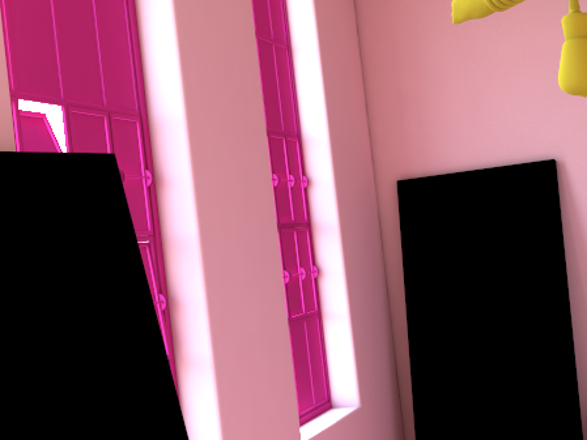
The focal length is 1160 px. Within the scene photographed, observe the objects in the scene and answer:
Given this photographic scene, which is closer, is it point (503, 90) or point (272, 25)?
point (272, 25)

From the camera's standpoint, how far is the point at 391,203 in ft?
28.1

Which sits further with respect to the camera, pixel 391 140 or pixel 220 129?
pixel 391 140

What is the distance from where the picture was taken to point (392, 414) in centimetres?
832

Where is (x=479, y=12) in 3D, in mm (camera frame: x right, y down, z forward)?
(435, -486, 2716)

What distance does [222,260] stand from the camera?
5646mm

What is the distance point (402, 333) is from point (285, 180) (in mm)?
1897

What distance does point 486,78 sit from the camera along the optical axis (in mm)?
8340

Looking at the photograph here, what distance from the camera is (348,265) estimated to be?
769 centimetres

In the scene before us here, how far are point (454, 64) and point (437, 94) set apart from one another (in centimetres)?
25

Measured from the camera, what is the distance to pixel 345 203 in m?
7.80

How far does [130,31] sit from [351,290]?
285 centimetres

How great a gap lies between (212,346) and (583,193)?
146 inches

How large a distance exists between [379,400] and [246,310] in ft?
8.08

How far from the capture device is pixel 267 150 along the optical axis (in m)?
6.44

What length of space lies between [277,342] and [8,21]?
8.20 ft

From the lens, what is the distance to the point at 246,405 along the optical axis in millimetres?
5715

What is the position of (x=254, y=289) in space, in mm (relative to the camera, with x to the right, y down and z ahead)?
(-203, 359, 6002)

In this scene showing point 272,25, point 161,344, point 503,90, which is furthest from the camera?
point 503,90

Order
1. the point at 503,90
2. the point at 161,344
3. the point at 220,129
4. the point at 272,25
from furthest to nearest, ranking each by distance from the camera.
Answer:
the point at 503,90 > the point at 272,25 > the point at 220,129 > the point at 161,344

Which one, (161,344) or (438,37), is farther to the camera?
(438,37)

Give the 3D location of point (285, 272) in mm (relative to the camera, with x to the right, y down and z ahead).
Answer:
(-48, 320, 7075)

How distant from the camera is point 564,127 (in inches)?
322
